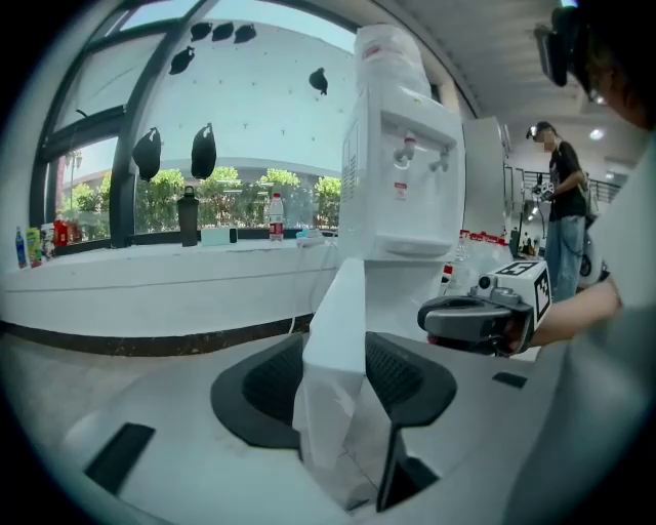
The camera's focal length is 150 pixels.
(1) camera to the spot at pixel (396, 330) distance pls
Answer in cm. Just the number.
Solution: 39.9
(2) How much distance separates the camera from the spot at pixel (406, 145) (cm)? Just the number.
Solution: 27.6
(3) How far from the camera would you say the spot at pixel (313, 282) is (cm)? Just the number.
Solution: 61.6
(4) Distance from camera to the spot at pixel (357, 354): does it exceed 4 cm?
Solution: yep
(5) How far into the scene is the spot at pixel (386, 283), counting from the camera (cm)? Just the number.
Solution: 36.8
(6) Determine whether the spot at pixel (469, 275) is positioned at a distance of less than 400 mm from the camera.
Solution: nope
